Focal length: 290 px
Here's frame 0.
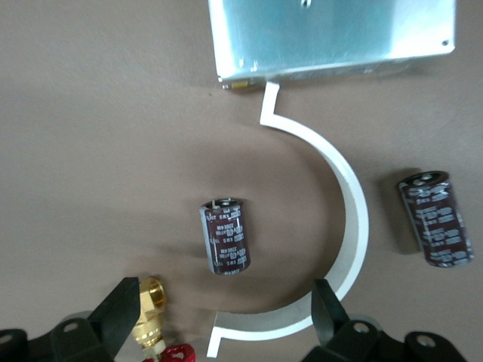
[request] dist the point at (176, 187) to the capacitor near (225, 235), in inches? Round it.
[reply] 2
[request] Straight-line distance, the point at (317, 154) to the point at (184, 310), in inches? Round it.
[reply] 6
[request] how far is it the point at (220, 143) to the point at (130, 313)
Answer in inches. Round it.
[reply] 5
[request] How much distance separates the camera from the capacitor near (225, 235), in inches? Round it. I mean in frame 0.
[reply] 8
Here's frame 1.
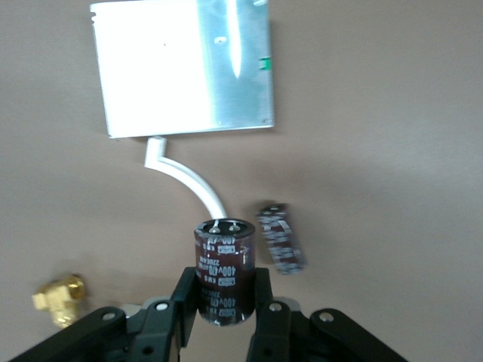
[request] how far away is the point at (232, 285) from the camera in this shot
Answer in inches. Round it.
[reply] 5
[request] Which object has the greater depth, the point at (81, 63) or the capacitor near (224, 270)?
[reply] point at (81, 63)
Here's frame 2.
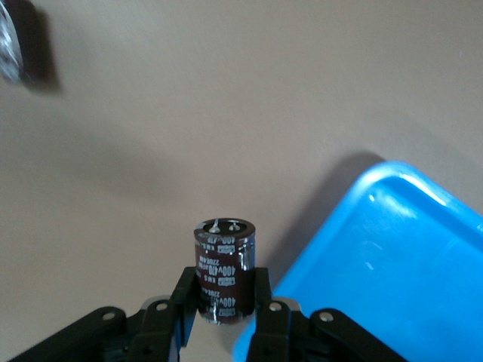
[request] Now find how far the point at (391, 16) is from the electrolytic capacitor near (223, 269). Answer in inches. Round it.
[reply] 10
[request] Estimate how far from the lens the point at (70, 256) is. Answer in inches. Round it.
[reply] 11
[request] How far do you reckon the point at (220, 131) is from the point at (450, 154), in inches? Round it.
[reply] 9
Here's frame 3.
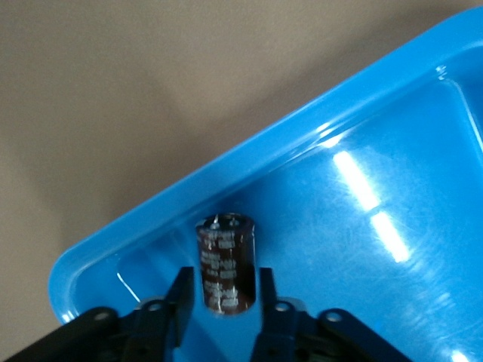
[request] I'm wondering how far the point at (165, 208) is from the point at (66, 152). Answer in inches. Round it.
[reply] 3
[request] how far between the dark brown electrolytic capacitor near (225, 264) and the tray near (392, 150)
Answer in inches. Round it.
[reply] 4
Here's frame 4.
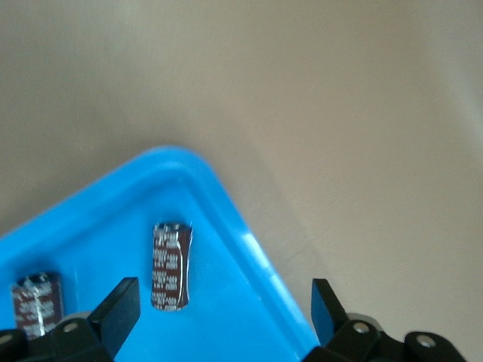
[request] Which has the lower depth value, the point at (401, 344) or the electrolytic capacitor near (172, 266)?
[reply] point at (401, 344)
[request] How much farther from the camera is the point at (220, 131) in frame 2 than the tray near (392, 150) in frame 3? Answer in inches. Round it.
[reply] 5
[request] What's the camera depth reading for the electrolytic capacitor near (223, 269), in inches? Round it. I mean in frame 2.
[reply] 5
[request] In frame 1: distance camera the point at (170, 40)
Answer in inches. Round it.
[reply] 9
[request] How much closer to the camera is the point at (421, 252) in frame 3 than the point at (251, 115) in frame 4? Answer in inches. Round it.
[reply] 3
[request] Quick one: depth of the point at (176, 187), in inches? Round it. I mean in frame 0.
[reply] 8
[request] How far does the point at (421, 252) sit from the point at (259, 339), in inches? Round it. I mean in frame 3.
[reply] 5
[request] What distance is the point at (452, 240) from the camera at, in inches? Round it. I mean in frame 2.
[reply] 12
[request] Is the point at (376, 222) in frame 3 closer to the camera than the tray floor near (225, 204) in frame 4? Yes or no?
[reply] Yes
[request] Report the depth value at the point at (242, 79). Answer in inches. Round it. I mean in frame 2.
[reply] 10
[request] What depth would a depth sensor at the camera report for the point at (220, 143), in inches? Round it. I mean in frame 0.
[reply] 8
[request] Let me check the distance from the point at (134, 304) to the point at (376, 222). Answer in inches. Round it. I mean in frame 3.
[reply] 6
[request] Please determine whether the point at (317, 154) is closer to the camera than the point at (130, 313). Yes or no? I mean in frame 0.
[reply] No
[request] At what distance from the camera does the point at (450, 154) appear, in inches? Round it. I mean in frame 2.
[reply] 11
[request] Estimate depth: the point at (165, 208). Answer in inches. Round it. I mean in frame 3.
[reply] 5
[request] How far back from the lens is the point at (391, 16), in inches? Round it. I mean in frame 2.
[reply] 10
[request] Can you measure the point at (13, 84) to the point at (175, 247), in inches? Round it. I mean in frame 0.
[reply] 6
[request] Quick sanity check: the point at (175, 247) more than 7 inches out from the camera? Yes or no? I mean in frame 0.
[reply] Yes
